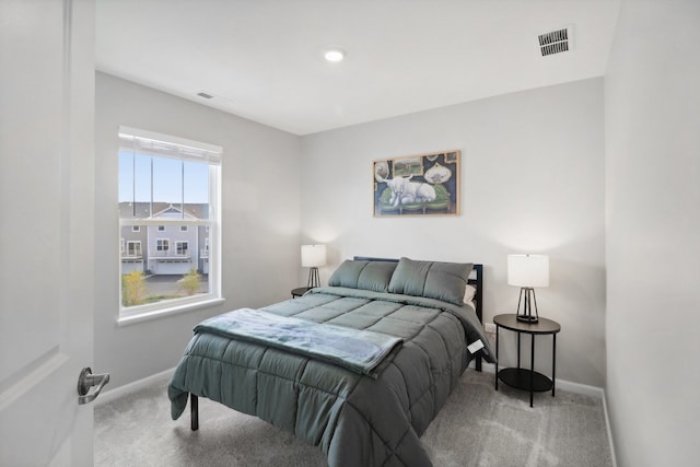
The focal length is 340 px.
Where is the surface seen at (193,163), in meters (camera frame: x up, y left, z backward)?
(0.71, 1.59, -3.42)

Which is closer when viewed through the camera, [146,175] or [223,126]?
[146,175]

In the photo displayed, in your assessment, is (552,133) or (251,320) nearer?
(251,320)

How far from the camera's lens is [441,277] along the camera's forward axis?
308cm

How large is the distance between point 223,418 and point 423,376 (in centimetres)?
151

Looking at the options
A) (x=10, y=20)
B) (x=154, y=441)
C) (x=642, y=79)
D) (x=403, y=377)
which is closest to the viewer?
(x=10, y=20)

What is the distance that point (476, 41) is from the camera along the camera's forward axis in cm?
225

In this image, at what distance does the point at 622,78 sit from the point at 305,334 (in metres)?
2.26

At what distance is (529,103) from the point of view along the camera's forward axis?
3074 mm

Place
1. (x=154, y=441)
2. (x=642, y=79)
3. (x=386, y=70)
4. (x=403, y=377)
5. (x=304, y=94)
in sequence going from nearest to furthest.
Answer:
(x=642, y=79) → (x=403, y=377) → (x=154, y=441) → (x=386, y=70) → (x=304, y=94)

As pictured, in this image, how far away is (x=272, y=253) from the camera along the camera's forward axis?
420 centimetres

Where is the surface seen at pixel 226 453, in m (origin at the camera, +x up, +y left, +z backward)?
(-1.34, 0.75, -2.06)

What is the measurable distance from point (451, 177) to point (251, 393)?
8.82 feet

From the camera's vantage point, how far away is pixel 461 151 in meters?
3.43

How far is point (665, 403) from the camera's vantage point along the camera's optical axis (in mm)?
975

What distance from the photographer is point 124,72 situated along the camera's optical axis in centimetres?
269

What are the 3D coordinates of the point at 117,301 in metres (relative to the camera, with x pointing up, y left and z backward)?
(-0.56, 1.92, -2.79)

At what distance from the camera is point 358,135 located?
4.11 metres

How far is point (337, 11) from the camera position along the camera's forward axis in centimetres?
195

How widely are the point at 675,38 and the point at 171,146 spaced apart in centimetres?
341

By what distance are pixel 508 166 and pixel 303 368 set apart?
8.55 ft

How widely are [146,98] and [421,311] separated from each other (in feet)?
9.77

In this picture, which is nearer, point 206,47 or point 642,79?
point 642,79
